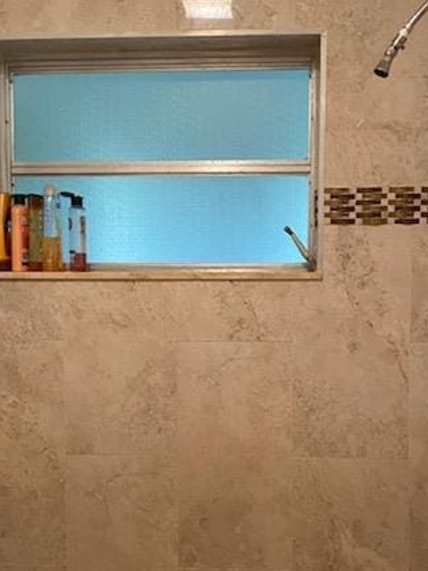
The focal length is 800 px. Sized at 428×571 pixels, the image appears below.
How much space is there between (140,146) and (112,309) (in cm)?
49

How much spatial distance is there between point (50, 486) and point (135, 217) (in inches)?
31.2

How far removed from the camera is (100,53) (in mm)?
2288

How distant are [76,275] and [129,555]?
77 cm

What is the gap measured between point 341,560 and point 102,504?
656mm

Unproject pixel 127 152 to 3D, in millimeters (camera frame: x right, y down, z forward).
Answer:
(-245, -373, 2312)

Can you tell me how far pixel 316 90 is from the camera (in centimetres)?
224

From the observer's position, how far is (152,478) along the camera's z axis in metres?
2.13

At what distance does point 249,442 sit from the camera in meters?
2.09

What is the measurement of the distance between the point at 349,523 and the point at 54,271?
3.42 feet

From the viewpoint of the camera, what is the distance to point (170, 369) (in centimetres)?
212

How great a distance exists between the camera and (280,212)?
229 cm

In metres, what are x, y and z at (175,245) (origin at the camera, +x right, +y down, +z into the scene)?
(-0.11, -0.11, 2.32)

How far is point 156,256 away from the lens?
2.32m

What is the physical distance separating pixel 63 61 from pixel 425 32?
1.00 metres

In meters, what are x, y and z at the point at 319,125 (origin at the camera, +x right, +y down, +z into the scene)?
(0.28, -0.43, 2.17)

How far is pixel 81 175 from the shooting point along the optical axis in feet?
7.62

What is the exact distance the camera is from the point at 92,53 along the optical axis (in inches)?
90.3
